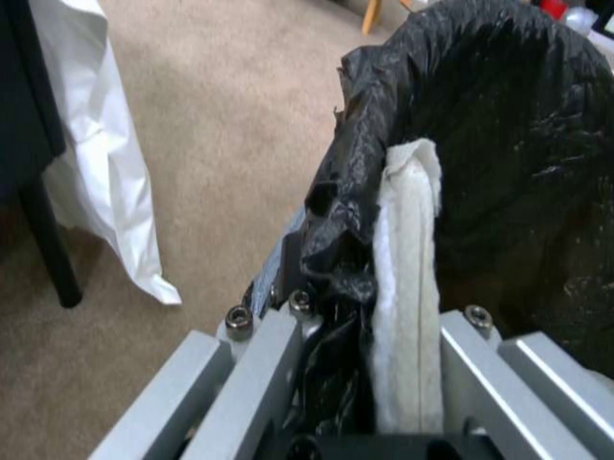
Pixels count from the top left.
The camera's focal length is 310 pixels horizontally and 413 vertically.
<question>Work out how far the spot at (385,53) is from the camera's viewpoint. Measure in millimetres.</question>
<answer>about 119 mm</answer>
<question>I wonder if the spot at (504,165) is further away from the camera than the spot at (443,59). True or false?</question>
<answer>true</answer>
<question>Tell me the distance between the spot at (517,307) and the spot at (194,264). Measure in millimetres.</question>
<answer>about 460 mm</answer>
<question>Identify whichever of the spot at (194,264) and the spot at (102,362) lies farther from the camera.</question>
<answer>the spot at (194,264)</answer>
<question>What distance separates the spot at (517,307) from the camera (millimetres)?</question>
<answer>about 210 mm</answer>
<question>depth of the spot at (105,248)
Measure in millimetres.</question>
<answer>about 506 mm</answer>
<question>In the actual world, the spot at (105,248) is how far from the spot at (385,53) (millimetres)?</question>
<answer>about 531 mm</answer>
